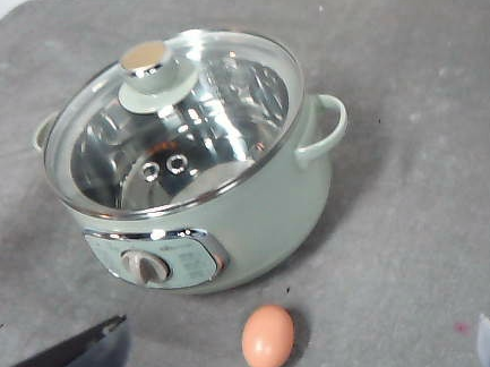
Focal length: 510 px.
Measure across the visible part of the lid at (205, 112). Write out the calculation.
Real size ≈ 23.6 cm
Opposite edges: (45, 159), (303, 85)
Size in pixels = √((303 - 45)² + (159 - 85)²) = 268 px
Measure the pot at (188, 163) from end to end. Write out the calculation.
Real size ≈ 22.5 cm
Opposite edges: (90, 245), (303, 80)
Size in pixels = √((303 - 90)² + (245 - 80)²) = 269 px
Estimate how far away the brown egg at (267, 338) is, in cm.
42.0
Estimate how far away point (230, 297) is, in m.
0.48
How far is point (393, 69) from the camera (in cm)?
63.5
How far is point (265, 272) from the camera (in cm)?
46.7
